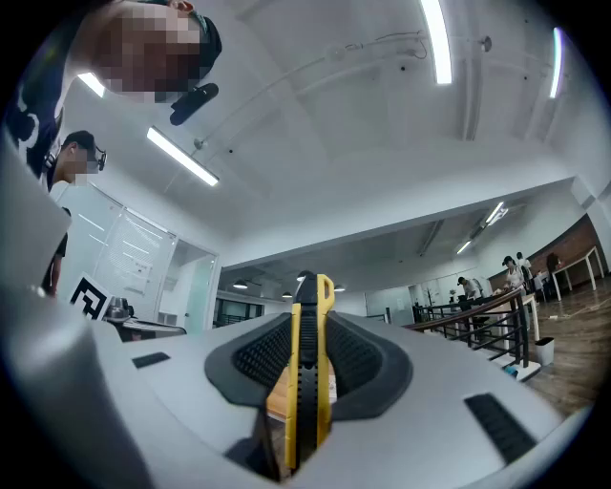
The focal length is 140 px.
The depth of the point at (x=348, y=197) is 2.09 m.
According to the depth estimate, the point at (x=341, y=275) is 7.50 m from the camera.
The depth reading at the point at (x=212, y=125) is 1.75 m.
